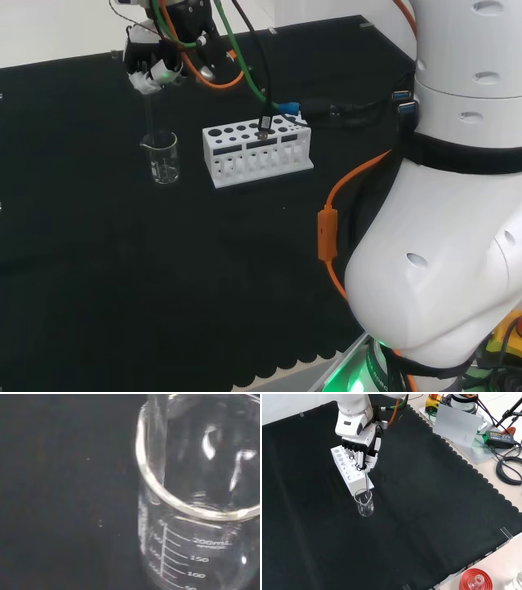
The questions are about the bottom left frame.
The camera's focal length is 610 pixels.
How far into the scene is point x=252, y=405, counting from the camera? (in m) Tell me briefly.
From the lens, point x=252, y=405 is about 0.283 metres away.

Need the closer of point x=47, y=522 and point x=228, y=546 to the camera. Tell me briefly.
Of the two, point x=47, y=522 and point x=228, y=546, the one nearest the camera is point x=228, y=546.

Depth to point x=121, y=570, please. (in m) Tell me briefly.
The distance between the lens and point x=121, y=570 is 0.343 metres.

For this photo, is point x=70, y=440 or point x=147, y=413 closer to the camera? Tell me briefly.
Comparing point x=70, y=440 with point x=147, y=413, the nearer to the camera is point x=147, y=413.

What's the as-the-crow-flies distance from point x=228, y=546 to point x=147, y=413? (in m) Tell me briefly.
Point x=147, y=413 lies at a distance from point x=228, y=546 of about 0.071 metres.

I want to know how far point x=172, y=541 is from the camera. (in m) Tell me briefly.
Point x=172, y=541 is at a depth of 0.283 metres.

